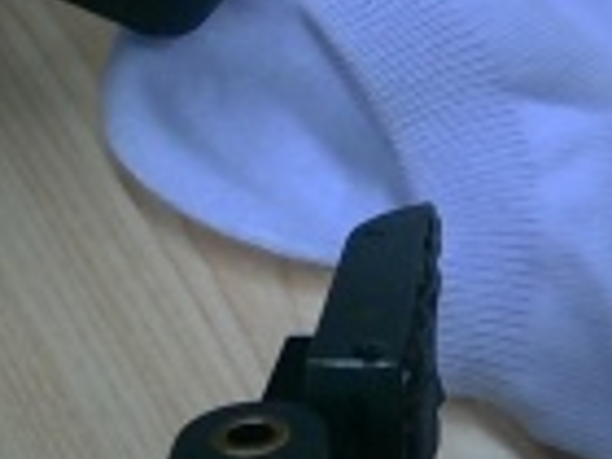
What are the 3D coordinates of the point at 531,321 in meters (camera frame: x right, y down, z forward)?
(0.025, 0.010, 0.102)

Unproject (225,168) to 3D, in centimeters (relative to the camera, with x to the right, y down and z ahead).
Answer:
(-1.2, -1.0, 15.3)

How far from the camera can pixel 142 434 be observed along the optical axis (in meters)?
0.139

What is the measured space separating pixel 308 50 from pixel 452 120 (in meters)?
0.031

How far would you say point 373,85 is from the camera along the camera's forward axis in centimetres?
13.1

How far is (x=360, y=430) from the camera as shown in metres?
0.073

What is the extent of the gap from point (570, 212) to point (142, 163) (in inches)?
2.91

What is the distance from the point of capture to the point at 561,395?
0.101 metres

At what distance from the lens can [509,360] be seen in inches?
4.01

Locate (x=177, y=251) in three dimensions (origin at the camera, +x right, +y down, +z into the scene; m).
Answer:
(-0.019, 0.003, 0.152)

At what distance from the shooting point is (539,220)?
0.348 ft

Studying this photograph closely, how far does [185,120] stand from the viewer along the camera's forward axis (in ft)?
0.518

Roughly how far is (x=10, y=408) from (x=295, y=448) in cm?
8.8

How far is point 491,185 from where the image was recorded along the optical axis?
11.2 cm

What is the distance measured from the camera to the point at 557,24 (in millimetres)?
123

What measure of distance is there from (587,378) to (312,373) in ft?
0.136
